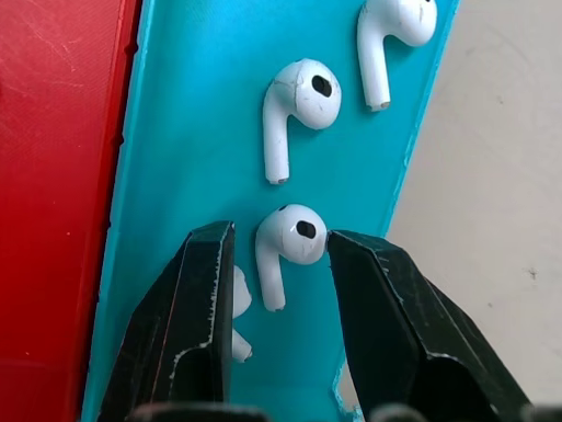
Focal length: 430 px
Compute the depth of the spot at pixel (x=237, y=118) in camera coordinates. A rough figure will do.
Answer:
Roughly 10 centimetres.
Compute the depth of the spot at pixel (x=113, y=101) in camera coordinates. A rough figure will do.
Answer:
Roughly 9 centimetres.
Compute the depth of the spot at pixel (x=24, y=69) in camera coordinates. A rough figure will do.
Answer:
Roughly 9 centimetres.
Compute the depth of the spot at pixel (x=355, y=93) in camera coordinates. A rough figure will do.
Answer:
Roughly 11 centimetres.
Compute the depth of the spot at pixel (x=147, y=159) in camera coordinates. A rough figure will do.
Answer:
Roughly 10 centimetres.
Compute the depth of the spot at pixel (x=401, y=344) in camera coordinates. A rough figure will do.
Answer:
Roughly 7 centimetres.
